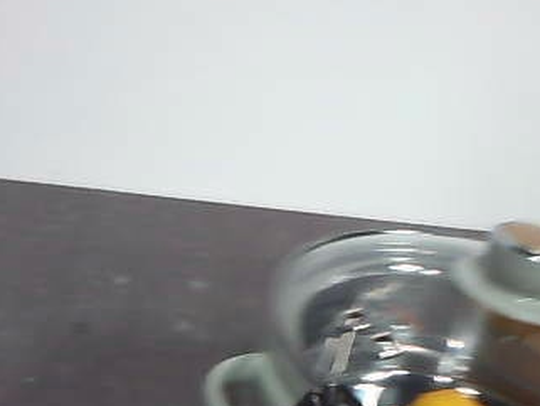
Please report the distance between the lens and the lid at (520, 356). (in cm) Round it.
39 cm
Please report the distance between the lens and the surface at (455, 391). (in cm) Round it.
42 cm
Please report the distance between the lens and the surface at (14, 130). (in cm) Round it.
80 cm
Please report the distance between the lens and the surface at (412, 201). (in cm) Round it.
91 cm
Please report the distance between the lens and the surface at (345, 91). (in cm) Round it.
84 cm
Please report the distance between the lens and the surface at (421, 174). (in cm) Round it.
90 cm
